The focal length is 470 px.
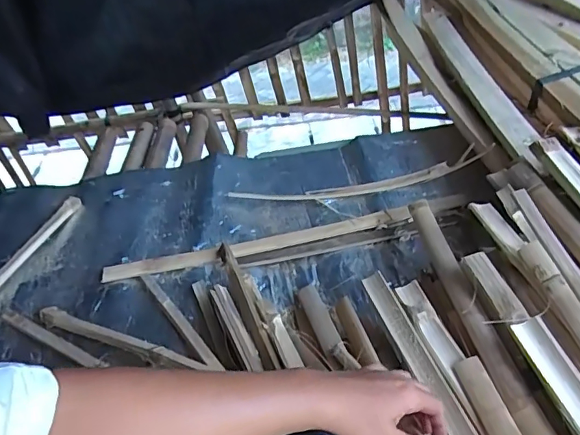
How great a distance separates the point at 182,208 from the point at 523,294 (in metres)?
0.612

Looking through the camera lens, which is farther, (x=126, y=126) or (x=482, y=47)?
(x=126, y=126)

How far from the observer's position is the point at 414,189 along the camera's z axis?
0.874m

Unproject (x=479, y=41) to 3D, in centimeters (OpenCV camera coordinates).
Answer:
(45.4, -42.0, 110.1)

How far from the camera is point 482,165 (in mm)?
821

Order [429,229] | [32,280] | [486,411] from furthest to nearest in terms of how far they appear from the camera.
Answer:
[32,280], [429,229], [486,411]

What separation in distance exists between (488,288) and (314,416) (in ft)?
0.948

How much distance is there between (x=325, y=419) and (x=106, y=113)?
1.462m

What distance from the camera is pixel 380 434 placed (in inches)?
15.88

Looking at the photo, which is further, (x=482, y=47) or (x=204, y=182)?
(x=482, y=47)

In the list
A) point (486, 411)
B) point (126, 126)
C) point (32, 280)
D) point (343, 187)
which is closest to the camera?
point (486, 411)

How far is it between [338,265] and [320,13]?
849mm

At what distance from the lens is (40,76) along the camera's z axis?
4.081 ft

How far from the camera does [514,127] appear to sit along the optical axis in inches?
32.76

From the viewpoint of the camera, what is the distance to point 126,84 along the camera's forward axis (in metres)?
1.294

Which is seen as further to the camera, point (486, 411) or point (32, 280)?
point (32, 280)

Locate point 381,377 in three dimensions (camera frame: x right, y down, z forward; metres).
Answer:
(0.084, 0.146, 0.426)

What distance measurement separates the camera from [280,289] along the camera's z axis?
753mm

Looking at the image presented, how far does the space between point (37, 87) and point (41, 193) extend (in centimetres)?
42.0

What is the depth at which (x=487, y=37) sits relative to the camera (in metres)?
1.096

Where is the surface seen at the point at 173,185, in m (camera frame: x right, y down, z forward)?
(-0.229, -0.064, 0.960)

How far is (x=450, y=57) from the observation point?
3.609ft
